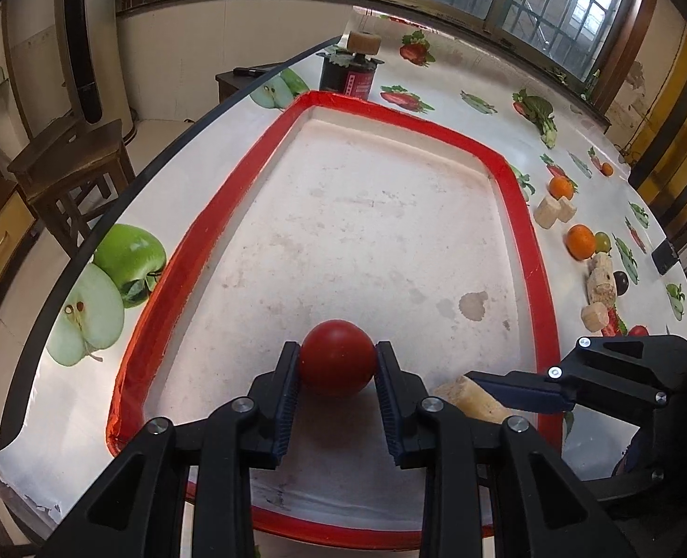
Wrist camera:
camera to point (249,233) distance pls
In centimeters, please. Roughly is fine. 16 centimetres
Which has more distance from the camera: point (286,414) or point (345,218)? point (345,218)
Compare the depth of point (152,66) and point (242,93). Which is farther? point (152,66)
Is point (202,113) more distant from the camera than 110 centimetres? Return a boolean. true
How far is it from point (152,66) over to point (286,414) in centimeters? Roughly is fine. 199 centimetres
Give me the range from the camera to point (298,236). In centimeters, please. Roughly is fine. 17 centimetres
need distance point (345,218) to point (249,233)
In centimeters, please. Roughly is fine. 6 centimetres
